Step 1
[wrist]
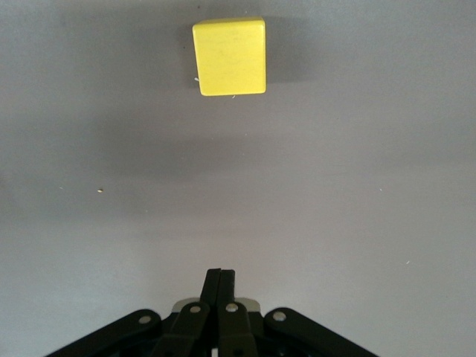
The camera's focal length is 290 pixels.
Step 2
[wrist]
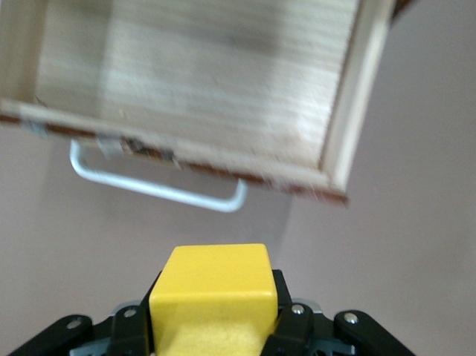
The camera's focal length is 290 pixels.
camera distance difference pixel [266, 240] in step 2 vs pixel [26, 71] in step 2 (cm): 13.0
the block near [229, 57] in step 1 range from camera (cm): 20.2
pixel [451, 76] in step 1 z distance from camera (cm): 24.5
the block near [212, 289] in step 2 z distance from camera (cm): 11.3
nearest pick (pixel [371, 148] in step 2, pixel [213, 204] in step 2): pixel [213, 204] in step 2
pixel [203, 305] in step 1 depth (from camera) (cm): 11.8
